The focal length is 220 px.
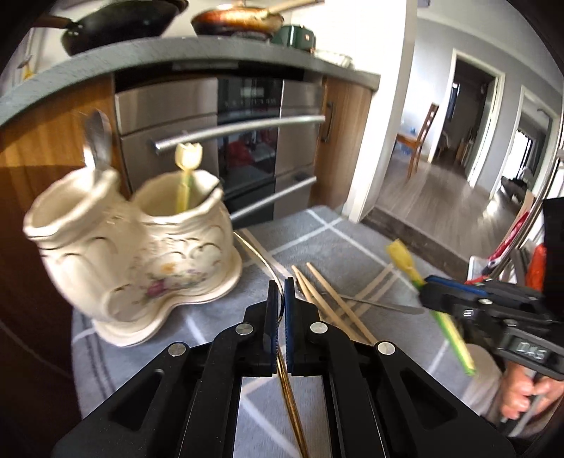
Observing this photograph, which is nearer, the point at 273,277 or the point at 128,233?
the point at 128,233

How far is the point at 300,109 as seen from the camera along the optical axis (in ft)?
1.81

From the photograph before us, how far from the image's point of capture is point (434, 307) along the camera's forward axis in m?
0.11

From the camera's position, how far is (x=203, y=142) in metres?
0.39

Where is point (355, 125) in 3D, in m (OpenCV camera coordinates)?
(0.332, -0.483, 0.855)

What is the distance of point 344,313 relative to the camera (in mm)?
221

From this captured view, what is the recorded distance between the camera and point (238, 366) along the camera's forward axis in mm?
65

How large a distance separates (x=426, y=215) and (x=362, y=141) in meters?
0.91

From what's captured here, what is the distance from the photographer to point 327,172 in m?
0.86

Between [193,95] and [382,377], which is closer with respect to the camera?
[382,377]

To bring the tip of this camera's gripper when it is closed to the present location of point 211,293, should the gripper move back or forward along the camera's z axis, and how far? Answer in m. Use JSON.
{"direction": "forward", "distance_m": 0.070}

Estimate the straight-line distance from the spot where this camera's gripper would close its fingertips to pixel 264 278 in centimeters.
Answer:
12.4

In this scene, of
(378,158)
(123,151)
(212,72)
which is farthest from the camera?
(378,158)

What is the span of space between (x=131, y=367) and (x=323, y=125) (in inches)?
30.57

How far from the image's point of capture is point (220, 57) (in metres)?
0.28

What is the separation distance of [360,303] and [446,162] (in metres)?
4.48

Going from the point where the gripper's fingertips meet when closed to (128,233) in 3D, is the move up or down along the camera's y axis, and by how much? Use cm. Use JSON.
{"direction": "up", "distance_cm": 3.5}

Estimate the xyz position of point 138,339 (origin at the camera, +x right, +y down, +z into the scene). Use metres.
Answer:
(-0.131, 0.098, 0.149)

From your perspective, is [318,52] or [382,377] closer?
[382,377]

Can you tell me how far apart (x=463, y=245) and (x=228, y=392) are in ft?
5.82

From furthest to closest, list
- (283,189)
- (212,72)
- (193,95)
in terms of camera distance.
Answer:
(283,189) → (212,72) → (193,95)

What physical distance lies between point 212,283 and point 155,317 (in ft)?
0.22

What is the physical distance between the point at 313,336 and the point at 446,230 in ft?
5.70

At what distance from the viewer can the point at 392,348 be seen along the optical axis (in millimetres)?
63

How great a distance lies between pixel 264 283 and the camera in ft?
0.80

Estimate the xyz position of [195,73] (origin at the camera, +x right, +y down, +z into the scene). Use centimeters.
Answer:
(-20.6, -37.9, 38.3)

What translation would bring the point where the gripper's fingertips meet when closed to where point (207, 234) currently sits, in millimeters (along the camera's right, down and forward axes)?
(-57, -33, 28)
